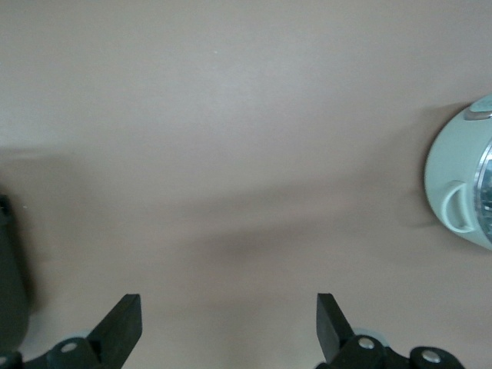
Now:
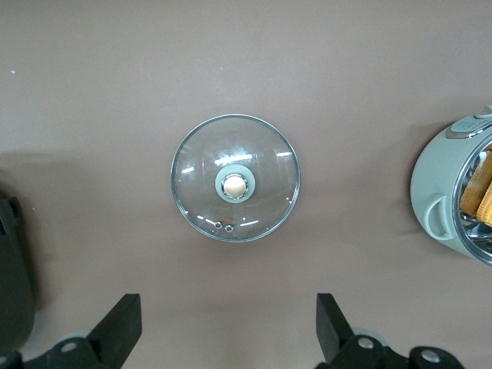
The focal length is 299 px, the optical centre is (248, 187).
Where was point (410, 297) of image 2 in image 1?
[426, 295]
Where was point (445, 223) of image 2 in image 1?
[465, 214]
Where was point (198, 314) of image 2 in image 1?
[199, 314]
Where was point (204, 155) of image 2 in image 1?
[199, 146]
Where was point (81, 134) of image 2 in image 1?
[71, 127]
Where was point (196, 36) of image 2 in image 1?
[187, 18]
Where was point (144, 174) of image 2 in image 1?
[137, 168]
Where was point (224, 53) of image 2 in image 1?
[217, 35]
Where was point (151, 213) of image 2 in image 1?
[146, 209]
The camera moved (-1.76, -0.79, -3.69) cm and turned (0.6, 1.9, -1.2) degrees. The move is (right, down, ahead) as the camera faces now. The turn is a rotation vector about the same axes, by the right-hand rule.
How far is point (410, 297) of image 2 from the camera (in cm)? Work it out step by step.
Same point in image 1: (426, 295)
Lens distortion: small
With the camera's turn undone = (426, 295) rotated by (-0.6, -1.9, 1.2) degrees = (411, 300)
Parallax in y = 300 − 297 = 3 px, too small to triangulate
Depth by eye ≈ 61.0 cm
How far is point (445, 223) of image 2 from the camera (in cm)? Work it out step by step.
Same point in image 1: (465, 214)
Lens distortion: small
With the camera's turn undone = (465, 214) rotated by (-0.6, -1.9, 1.2) degrees = (450, 221)
Parallax in x = 450 − 445 = 5 px, too small to triangulate
Depth by eye ≈ 45.8 cm
